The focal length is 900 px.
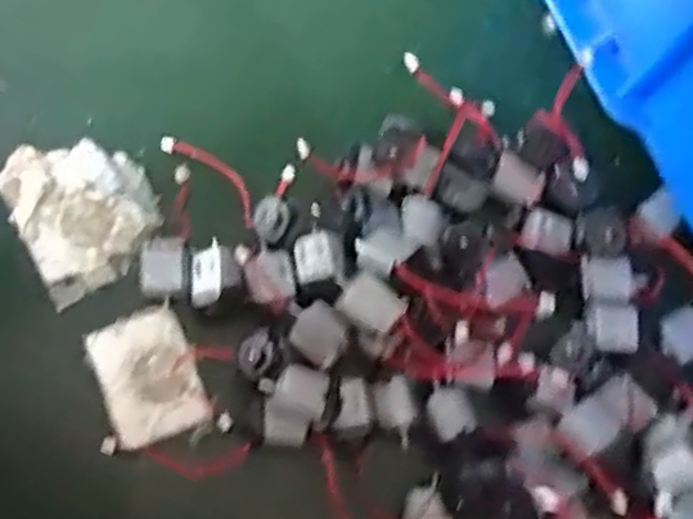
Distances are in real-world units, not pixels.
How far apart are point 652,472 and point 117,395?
0.195 metres

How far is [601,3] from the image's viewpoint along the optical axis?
37.6cm

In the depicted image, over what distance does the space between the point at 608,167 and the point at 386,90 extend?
102 mm

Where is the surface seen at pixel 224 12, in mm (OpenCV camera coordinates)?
(-57, -115, 412)

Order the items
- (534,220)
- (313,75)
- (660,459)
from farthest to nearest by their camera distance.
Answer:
(313,75), (534,220), (660,459)

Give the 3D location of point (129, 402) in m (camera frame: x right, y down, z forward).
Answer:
(-0.081, 0.054, 0.332)

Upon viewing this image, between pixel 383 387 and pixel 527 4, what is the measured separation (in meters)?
0.189

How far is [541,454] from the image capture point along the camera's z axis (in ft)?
1.096

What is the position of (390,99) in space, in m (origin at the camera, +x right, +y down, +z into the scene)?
(0.020, -0.072, 0.409)

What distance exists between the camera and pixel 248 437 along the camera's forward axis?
1.107 feet

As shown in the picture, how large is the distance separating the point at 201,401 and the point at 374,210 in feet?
0.325

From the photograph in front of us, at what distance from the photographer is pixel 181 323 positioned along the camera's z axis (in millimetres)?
345

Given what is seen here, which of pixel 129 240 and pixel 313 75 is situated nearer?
pixel 129 240

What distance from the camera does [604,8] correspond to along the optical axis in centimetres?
37.5

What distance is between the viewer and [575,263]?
358 millimetres

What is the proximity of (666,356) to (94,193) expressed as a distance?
9.20 inches

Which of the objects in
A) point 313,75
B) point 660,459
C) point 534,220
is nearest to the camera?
point 660,459

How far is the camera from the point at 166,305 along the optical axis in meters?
0.346

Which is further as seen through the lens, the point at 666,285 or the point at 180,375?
the point at 666,285

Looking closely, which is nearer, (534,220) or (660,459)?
(660,459)

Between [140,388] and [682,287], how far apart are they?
21.7cm

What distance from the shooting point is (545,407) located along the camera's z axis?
0.339m

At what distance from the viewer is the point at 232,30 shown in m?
0.413
